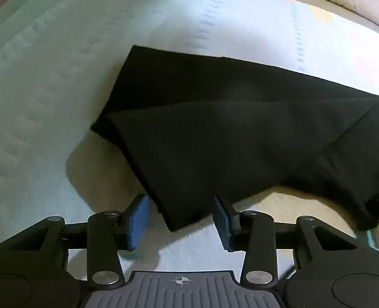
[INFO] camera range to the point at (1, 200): 187 millimeters.
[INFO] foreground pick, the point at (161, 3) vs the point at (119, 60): The point at (119, 60).
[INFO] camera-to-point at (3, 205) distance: 184 millimeters.
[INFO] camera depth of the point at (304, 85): 281 millimeters.
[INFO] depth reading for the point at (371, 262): 58 millimeters.
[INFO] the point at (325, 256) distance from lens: 65 millimeters.
